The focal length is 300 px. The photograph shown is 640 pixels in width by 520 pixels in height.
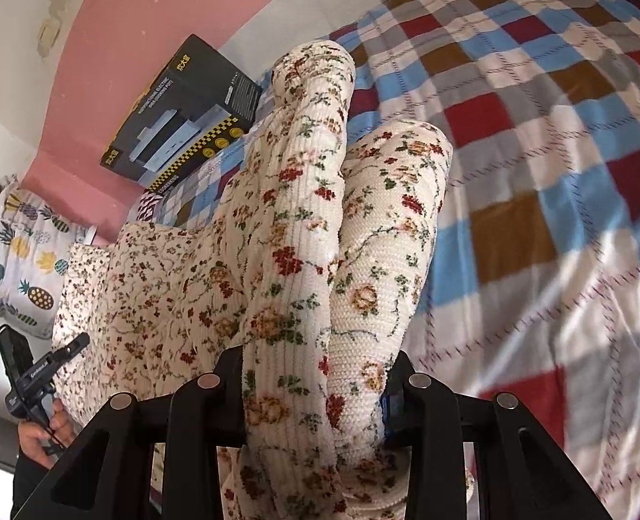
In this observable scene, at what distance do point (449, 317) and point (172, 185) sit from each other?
0.829m

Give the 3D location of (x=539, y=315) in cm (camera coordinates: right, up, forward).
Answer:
(15.3, -4.0, 16.4)

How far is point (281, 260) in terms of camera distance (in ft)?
0.272

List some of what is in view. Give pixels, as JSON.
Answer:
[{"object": "bed", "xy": [580, 166]}, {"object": "pineapple-print cloth", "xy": [22, 258]}]

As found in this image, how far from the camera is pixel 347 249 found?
0.099m

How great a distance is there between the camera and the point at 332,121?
10.8cm

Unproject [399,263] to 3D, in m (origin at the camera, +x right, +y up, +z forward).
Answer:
(0.027, -0.001, 0.098)

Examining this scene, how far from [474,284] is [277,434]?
7.60 inches

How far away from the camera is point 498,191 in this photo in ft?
0.728

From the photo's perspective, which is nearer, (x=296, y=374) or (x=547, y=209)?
(x=296, y=374)

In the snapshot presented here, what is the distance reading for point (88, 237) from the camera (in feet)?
2.532

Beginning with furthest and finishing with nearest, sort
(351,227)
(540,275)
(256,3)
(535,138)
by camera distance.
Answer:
(256,3), (535,138), (540,275), (351,227)

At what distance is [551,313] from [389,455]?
0.544 ft

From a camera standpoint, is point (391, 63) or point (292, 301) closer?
point (292, 301)

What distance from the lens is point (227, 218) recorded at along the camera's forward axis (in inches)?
6.07

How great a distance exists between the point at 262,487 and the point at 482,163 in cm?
29.0

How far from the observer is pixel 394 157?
0.122 m

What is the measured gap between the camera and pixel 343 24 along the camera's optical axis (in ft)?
1.789
